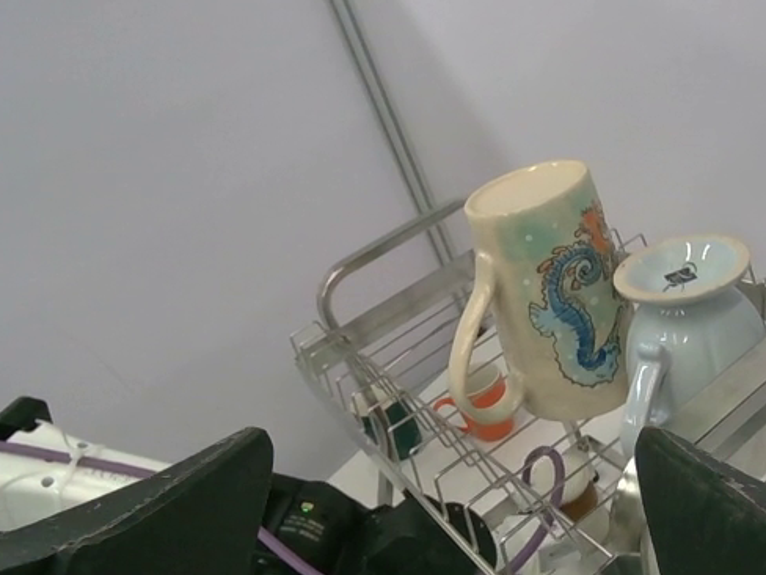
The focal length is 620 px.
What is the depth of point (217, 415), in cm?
92.2
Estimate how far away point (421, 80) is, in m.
0.953
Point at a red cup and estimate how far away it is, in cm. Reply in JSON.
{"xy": [487, 380], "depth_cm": 93.2}
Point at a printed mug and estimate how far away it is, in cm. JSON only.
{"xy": [547, 255], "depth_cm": 33.2}
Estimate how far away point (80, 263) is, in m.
0.772
